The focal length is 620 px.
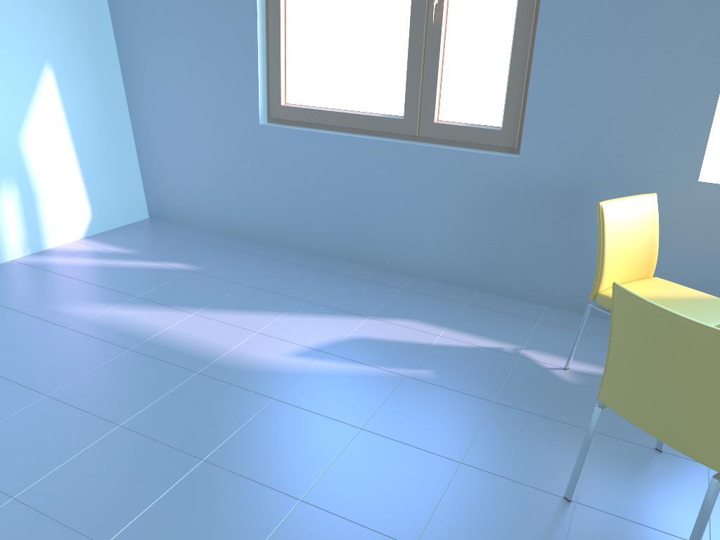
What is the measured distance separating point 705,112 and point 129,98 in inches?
126

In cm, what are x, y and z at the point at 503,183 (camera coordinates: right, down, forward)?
(69, -42, 300)

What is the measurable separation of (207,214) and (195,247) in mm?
320

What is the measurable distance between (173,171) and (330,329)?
1795 mm

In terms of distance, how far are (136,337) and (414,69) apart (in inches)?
71.5

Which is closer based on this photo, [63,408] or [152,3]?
[63,408]

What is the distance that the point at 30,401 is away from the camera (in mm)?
2187

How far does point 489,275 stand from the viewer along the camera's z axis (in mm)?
3188

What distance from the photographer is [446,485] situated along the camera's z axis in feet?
6.15

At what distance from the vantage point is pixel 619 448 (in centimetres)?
207

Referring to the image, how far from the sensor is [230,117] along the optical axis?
3.60m

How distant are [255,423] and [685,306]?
158 cm

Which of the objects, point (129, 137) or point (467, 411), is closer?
point (467, 411)

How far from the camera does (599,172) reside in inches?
110

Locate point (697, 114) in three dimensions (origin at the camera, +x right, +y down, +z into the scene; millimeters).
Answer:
(1380, -636, 2546)

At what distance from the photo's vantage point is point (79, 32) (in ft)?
11.8

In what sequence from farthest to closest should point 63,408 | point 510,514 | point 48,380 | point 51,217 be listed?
point 51,217 → point 48,380 → point 63,408 → point 510,514

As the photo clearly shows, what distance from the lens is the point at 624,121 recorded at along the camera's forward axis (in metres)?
2.68

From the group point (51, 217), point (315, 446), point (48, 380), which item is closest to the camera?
point (315, 446)

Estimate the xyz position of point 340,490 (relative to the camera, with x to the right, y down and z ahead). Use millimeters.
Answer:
(-57, 649, 1836)

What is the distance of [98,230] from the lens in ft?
12.6

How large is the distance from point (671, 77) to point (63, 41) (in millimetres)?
3128
